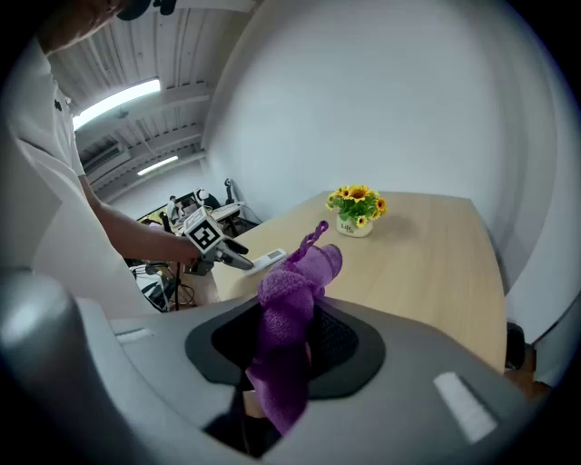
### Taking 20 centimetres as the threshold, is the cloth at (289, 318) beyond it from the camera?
No

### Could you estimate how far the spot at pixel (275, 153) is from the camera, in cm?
The camera is 132.3 centimetres from the spot at pixel (275, 153).

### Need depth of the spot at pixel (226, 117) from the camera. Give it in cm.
It's 168.5 centimetres away.

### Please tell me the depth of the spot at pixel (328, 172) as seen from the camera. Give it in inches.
Approximately 38.9 inches.

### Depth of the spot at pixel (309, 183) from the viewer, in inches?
The spot at pixel (309, 183) sits about 46.9 inches away.

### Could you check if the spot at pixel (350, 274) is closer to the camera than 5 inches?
No

